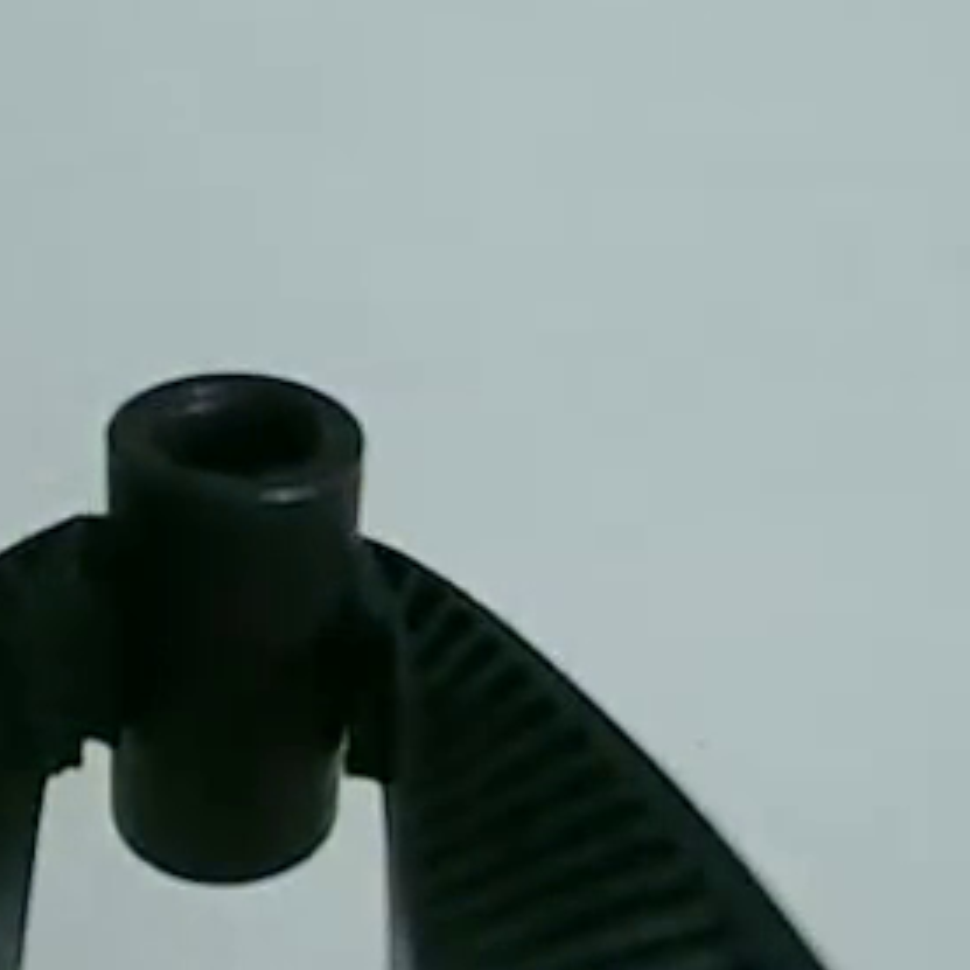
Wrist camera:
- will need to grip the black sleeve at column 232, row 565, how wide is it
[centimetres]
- 2.1 centimetres
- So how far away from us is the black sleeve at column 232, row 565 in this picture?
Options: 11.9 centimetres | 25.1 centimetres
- 11.9 centimetres
